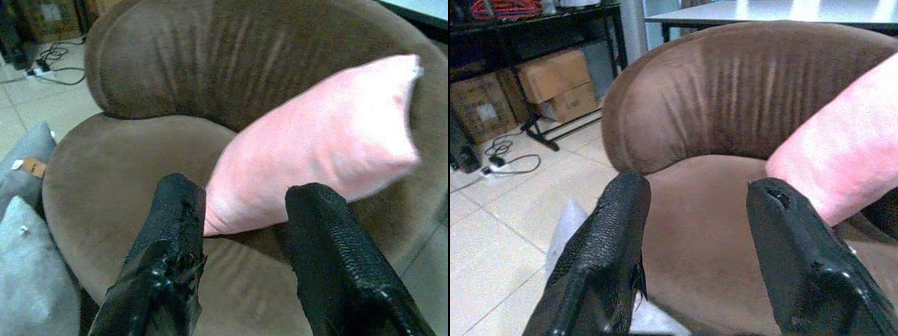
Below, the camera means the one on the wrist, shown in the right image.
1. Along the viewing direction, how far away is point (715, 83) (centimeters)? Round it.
The depth is 85 cm.
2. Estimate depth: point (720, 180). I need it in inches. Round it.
I'd say 31 in.
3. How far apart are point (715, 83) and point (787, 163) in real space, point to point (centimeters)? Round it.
34 cm
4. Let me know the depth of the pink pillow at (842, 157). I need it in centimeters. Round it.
Roughly 54 cm from the viewpoint.
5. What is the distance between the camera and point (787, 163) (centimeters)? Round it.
I'd estimate 65 cm.
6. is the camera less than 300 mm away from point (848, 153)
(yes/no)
no
